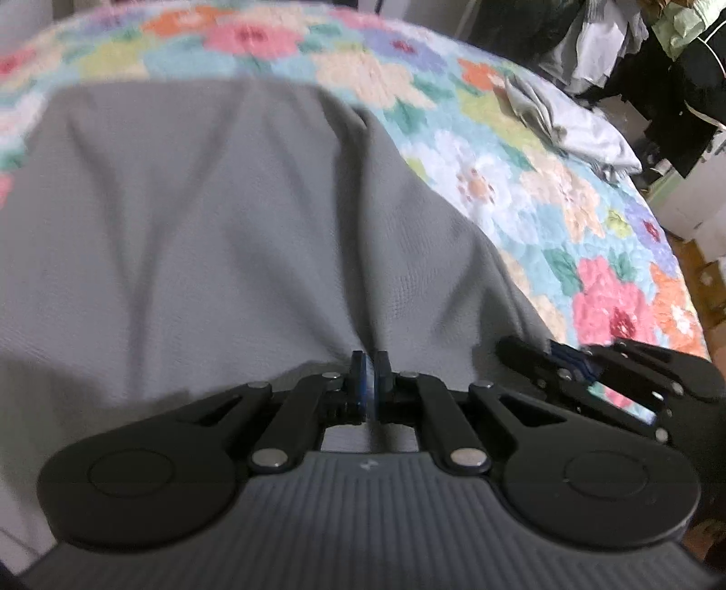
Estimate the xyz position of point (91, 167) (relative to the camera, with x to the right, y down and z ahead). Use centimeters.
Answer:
(-22.2, -9.4, 19.3)

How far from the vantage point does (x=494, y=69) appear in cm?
54.9

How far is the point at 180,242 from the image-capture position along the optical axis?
0.600 feet

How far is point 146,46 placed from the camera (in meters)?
0.32

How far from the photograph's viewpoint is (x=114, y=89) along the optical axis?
9.02 inches

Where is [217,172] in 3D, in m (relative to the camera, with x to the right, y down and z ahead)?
(-0.106, -0.078, 0.213)

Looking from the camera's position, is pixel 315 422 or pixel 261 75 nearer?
pixel 315 422

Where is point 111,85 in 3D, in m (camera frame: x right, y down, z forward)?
(-0.267, -0.207, 0.229)

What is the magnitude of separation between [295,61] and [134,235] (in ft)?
0.98

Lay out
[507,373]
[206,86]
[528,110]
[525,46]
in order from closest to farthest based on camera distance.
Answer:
[507,373], [206,86], [528,110], [525,46]

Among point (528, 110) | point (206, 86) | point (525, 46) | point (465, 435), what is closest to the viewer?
point (465, 435)

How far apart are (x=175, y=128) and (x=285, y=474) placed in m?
0.28

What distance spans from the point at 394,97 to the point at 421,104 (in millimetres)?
36

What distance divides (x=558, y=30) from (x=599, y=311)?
3.483ft

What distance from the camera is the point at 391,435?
154 mm

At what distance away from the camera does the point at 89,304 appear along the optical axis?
0.15 meters

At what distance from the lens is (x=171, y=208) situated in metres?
0.19

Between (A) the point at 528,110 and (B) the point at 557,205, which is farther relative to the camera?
(A) the point at 528,110

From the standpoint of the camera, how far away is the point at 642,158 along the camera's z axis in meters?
1.28

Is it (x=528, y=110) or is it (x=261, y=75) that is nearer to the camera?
(x=261, y=75)

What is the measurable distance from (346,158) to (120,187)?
17.5cm

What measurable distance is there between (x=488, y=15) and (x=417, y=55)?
0.61 meters

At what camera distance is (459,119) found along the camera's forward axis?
371 millimetres
